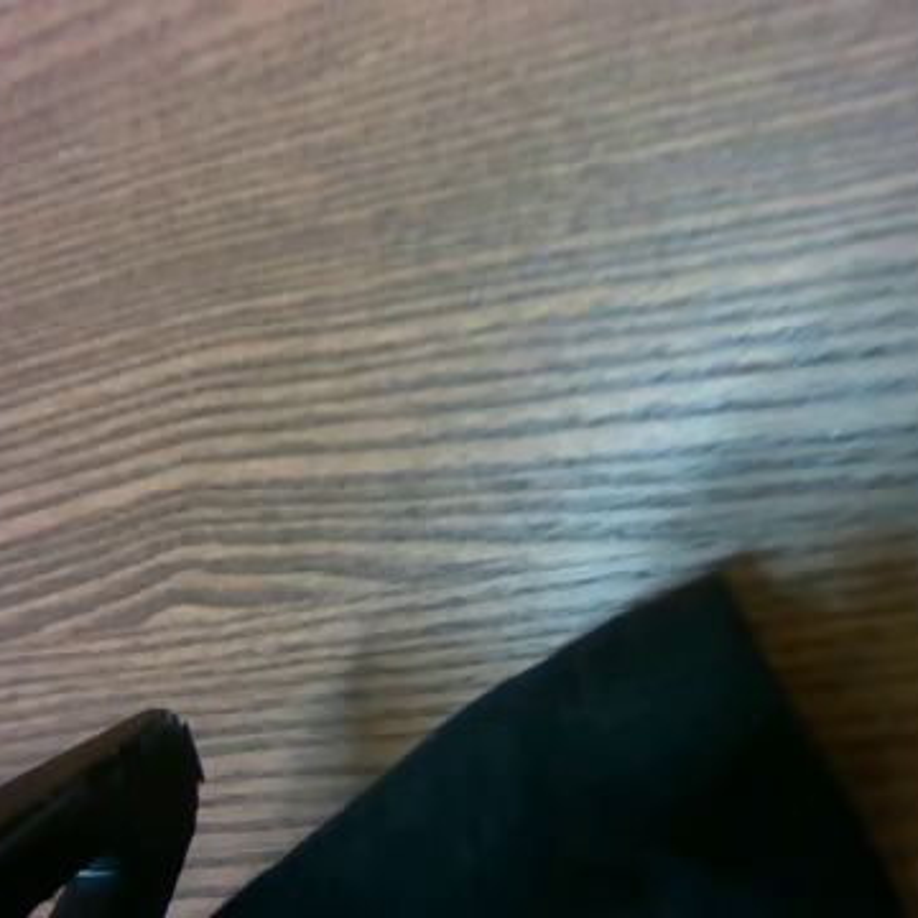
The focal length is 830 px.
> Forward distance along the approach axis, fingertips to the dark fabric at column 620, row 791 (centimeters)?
1.6 cm
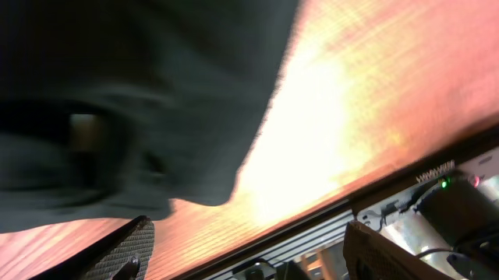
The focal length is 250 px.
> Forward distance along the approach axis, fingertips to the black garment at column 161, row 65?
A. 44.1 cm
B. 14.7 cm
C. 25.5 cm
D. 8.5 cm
D.
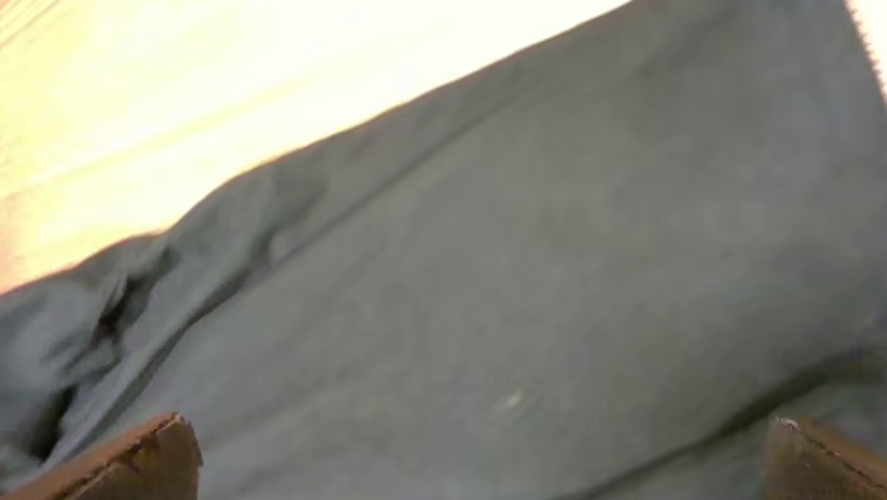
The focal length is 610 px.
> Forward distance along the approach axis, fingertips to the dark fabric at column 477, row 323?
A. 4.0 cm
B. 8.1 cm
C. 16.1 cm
C.
